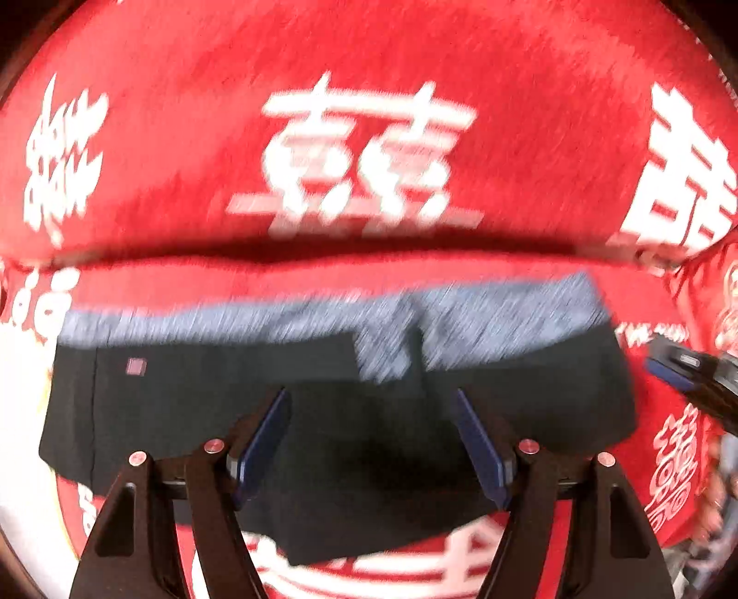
### Could you estimate how far the black pants near x=194, y=406 is from the camera?
~21.1 cm.

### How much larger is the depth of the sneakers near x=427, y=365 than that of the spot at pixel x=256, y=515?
Can't see any sneakers.

### What's the distance to the spot at pixel x=486, y=331 from the camera position?
~24.4 cm.

